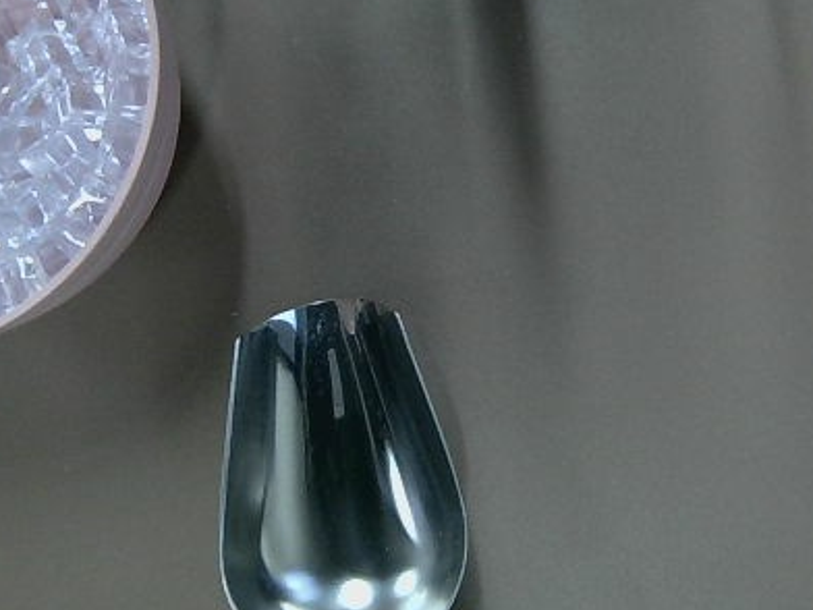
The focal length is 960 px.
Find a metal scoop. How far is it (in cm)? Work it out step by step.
Pixel: (343, 507)
Edges: (222, 548), (465, 548)
Size in the image = 465 − 222 = 243 px
Physical size ≈ 9.5 cm
Depth = focal length × physical size / size in the image = 960 × 9.5 / 243 = 37.5 cm
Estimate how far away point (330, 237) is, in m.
0.417
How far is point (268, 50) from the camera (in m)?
0.425
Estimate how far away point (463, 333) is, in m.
0.408
